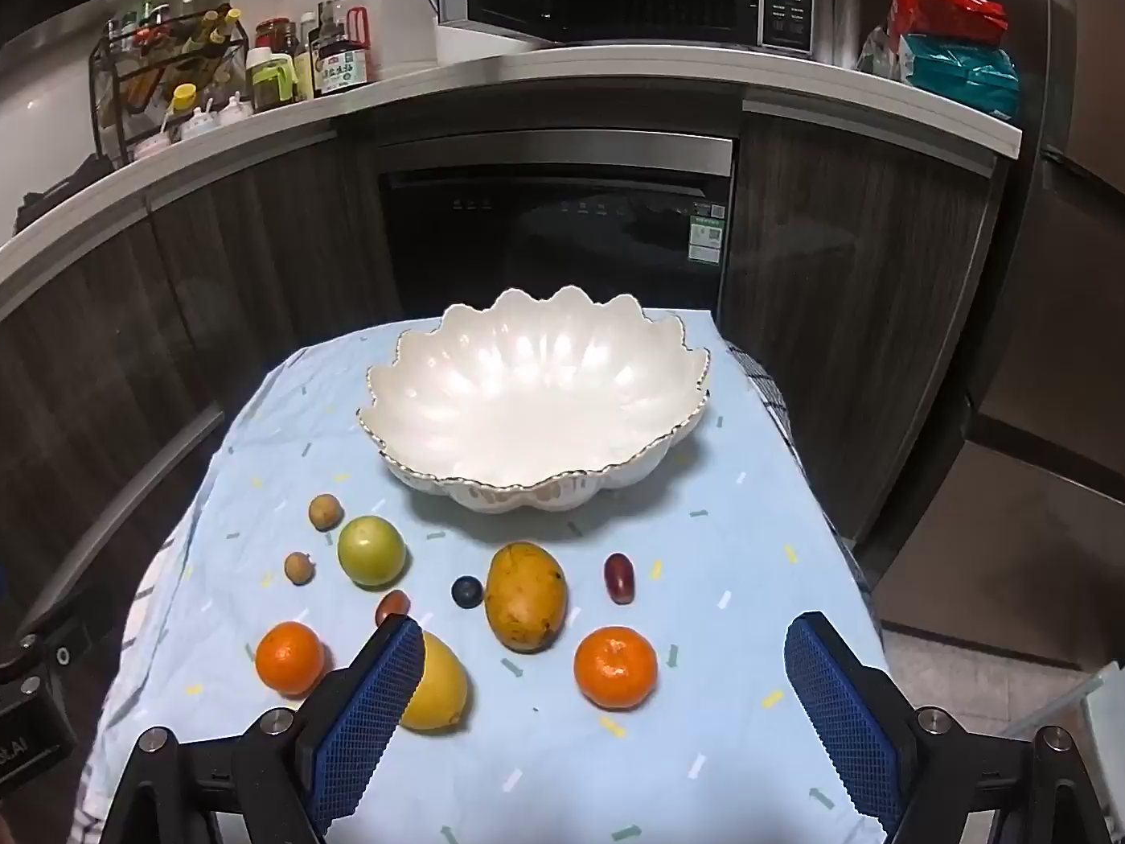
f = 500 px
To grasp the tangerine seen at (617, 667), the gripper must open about 0.044 m.
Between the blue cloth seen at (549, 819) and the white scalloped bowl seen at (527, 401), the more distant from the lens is the white scalloped bowl.
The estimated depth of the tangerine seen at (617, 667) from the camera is 0.242 m.
